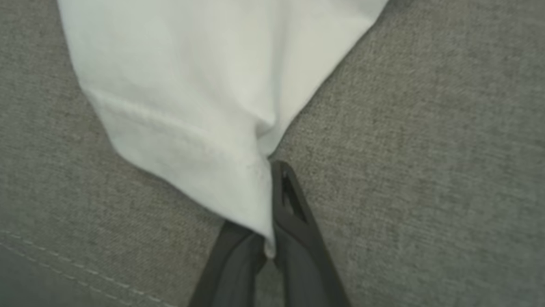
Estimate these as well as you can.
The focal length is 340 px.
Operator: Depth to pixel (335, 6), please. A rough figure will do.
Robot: 11 centimetres
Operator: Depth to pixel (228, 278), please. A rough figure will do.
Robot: 7 centimetres
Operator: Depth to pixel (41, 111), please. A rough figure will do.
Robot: 14 centimetres
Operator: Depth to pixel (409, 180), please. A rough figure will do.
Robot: 10 centimetres
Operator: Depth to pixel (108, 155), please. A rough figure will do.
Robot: 13 centimetres
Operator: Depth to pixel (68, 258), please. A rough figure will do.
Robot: 12 centimetres
